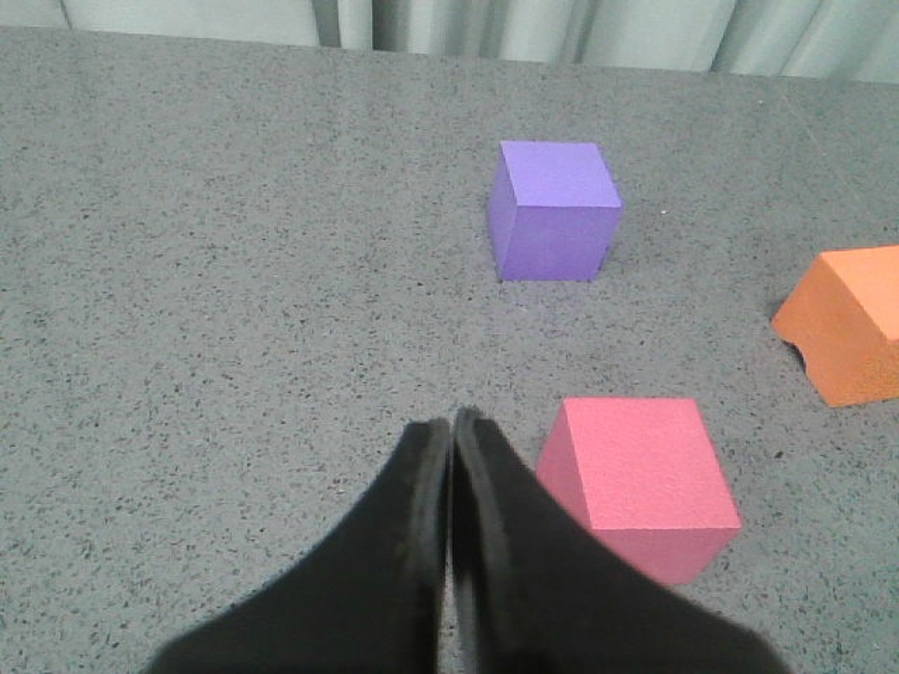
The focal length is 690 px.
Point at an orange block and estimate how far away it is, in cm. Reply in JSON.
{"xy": [837, 316], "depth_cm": 36.8}
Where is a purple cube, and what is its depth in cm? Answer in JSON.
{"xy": [554, 209], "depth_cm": 38.1}
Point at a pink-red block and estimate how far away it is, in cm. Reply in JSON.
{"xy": [628, 464], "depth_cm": 27.5}
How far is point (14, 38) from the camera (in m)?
0.540
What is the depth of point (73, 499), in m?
0.301
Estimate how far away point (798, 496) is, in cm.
34.2
